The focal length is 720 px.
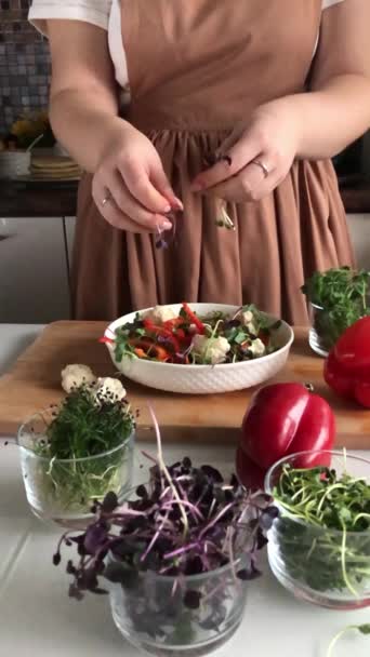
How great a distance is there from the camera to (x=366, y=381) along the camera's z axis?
696mm

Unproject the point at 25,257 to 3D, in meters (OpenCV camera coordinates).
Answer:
(-0.36, -0.16, 1.63)

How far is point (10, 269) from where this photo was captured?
65.2 inches

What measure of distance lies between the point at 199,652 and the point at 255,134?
1.69 ft

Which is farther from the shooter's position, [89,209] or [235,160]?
[89,209]

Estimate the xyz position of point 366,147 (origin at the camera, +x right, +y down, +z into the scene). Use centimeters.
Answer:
(44, -44, 176)

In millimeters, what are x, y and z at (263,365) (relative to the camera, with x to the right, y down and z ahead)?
(79, 38, 727)

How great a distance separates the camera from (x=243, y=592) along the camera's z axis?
0.44 meters

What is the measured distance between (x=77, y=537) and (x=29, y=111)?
71.1 inches

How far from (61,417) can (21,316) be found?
119 centimetres

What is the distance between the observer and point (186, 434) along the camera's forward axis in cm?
67

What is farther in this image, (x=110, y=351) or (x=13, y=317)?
(x=13, y=317)

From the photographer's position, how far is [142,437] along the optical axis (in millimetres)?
680

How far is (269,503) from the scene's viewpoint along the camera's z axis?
0.46m

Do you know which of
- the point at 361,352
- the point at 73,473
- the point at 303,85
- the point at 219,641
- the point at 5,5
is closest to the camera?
the point at 219,641

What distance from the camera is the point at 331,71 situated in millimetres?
906

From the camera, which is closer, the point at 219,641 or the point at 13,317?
the point at 219,641

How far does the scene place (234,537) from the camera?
423mm

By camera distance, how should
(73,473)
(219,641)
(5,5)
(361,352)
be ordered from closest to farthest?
(219,641)
(73,473)
(361,352)
(5,5)

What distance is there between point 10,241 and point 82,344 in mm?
814

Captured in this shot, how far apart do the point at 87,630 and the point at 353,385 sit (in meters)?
0.37

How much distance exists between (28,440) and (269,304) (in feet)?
1.53

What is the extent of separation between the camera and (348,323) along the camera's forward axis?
80 centimetres
